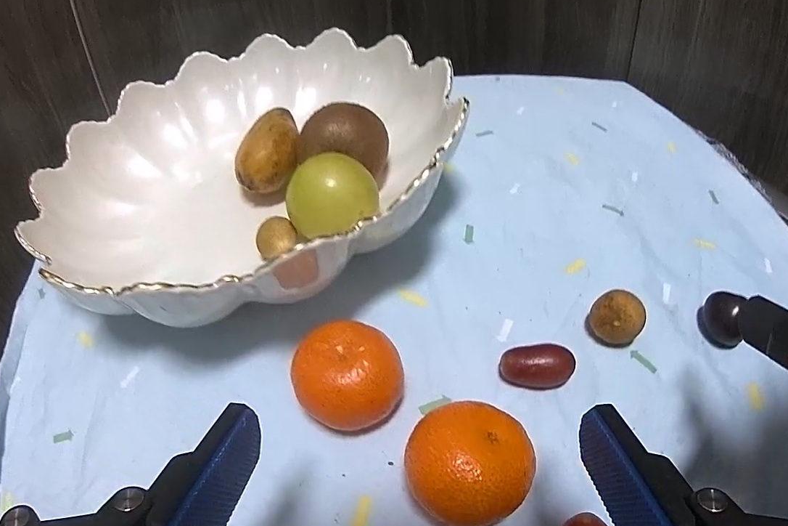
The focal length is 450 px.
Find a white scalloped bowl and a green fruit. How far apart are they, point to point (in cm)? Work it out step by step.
White scalloped bowl: at (147, 224), depth ≈ 26.2 cm
Green fruit: at (333, 191), depth ≈ 21.0 cm
Gap in the image plane ≈ 14.4 cm
Depth gap = 26.2 - 21.0 = 5.2 cm
Total distance = √(gap in the image plane² + depth gap²) = √(14.4² + 5.2²) = 15.3 cm
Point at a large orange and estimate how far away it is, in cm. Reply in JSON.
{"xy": [469, 460], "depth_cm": 13.6}
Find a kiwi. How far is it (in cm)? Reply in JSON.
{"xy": [349, 128], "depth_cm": 24.1}
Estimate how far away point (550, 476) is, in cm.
16.2
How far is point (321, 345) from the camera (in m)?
0.170
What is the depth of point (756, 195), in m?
0.265
